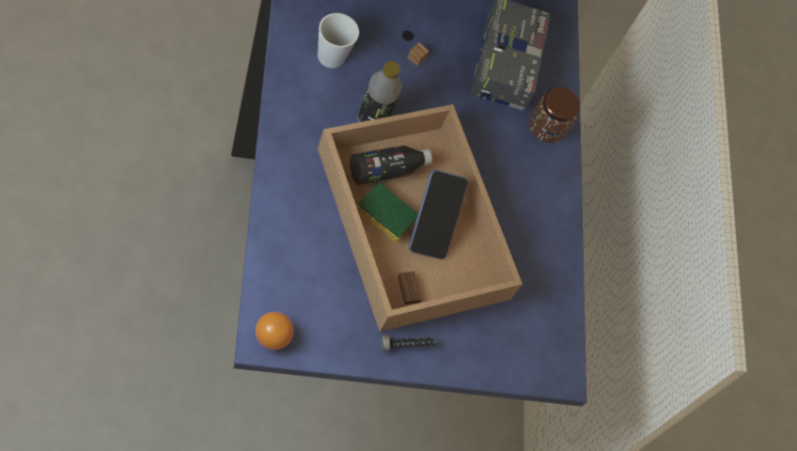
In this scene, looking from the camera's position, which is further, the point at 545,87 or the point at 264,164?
the point at 545,87

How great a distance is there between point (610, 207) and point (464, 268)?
586 millimetres

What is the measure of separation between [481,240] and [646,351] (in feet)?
1.342

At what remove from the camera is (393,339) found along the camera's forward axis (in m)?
2.304

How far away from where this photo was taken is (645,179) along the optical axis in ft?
8.781

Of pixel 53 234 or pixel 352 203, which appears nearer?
pixel 352 203

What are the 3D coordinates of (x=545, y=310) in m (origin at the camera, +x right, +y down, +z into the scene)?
(0.273, 0.158, 2.413)

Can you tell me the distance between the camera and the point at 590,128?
3084mm

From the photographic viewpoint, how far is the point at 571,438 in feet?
9.602

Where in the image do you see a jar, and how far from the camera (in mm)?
(554,115), 2483 mm

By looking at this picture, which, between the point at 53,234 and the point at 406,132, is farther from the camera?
the point at 53,234

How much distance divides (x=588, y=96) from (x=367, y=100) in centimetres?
88.3

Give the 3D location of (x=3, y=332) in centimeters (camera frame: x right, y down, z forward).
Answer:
(-95.3, 25.7, 313.8)

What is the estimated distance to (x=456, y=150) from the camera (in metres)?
2.478

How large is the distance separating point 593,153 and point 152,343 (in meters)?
1.167

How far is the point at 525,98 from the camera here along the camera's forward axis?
2.551m

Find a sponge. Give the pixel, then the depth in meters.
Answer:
[387, 212], 2.397 meters

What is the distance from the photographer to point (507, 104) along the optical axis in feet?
8.478

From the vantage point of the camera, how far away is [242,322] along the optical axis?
2.280m
